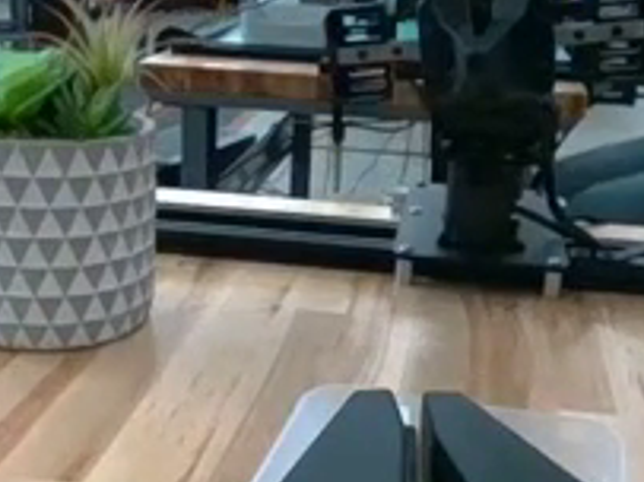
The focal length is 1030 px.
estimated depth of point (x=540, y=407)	562 millimeters
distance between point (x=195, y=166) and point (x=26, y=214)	1575 millimeters
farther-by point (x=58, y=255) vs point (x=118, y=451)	87 millimeters
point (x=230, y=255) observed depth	775 millimeters
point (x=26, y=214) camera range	574 millimeters
